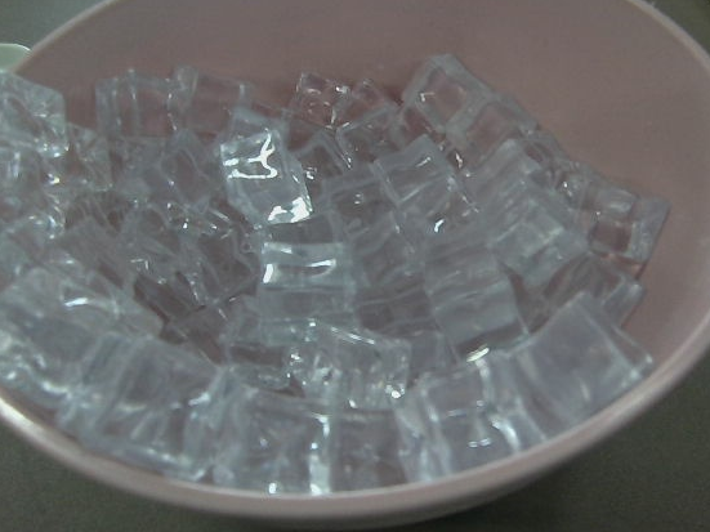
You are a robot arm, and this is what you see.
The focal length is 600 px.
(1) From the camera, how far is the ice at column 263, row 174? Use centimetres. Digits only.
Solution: 18.8
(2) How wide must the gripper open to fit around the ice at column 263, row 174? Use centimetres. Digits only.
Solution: 2.4
